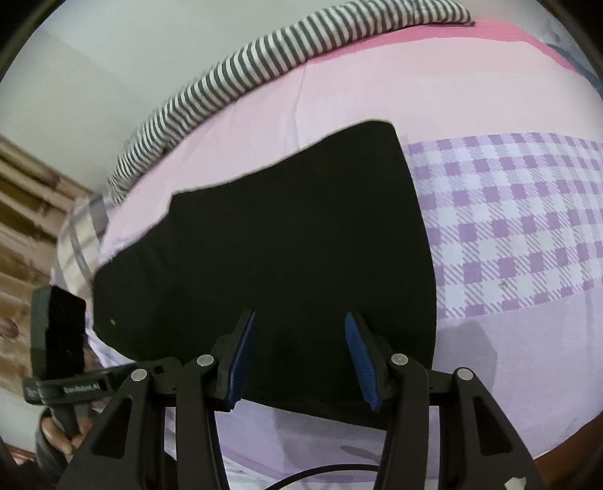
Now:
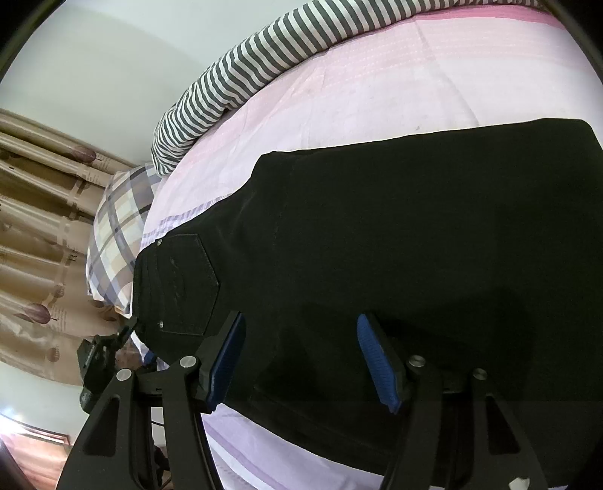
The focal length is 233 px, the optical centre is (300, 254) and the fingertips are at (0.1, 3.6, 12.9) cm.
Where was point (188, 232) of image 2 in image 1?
[131, 253]
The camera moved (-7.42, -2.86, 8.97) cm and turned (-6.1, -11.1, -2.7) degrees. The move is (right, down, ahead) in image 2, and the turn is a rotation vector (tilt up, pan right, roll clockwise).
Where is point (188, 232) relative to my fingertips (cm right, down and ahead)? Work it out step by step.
In image 1: (131, 253)
Lens distortion: too large to triangulate
Estimated depth ≈ 24.4 cm
Right of the camera ≈ -12.8 cm
Down from the camera ≈ -2.5 cm
Offset = (right, down, depth) - fingertips = (-12.8, -2.5, 24.4) - (0.1, 3.6, 12.9) = (-12.9, -6.1, 11.5) cm
Between the fingers? no
